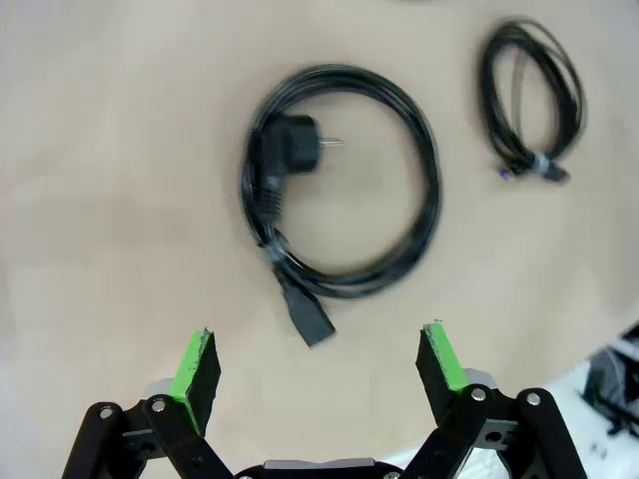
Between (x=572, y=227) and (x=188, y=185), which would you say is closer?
(x=188, y=185)

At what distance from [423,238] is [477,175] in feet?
0.254

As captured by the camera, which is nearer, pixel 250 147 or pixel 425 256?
pixel 250 147

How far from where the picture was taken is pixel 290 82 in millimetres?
218

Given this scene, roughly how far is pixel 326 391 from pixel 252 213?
15.6 centimetres

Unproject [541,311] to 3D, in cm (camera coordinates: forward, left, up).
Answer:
(32.6, -23.4, -7.0)

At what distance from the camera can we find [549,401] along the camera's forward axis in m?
0.087

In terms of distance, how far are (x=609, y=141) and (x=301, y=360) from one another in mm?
427

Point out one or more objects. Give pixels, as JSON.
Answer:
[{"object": "plug cable", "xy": [285, 150]}]

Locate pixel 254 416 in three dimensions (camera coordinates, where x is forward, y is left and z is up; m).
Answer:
(0.266, 0.052, -0.138)

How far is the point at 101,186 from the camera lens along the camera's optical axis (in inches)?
8.34

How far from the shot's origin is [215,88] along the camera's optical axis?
0.221m

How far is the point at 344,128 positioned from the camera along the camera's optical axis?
0.247 m

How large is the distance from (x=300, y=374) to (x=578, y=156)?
356 millimetres

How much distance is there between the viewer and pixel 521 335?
1.062 ft

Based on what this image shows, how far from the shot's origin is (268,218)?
0.225 m

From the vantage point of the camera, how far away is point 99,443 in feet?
0.238

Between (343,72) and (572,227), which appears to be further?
(572,227)
